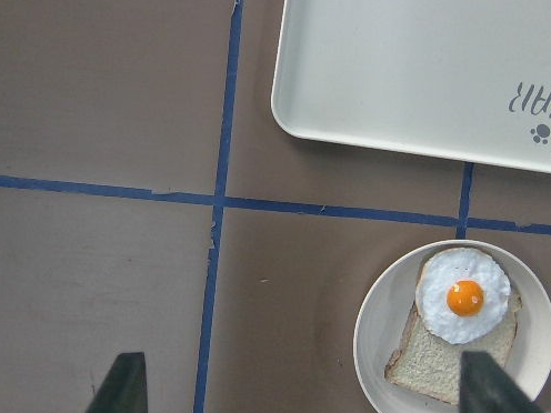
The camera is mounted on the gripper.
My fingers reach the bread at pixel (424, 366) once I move 5.7 in right, 6.3 in down and 12.7 in forward.
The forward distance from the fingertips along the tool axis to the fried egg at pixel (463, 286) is 12.4 in.
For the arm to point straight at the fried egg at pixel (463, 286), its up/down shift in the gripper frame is 3.0 in down.
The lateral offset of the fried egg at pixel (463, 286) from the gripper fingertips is 6.9 in right.
